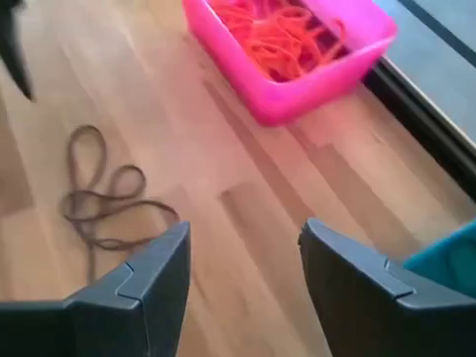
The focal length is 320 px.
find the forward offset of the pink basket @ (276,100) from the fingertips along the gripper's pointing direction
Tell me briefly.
Around 15.7cm to go.
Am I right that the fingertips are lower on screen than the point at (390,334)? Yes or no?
No.
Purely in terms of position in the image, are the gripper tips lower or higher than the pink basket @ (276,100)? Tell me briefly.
In the image, the gripper tips appear lower than the pink basket @ (276,100).
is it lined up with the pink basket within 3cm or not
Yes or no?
no
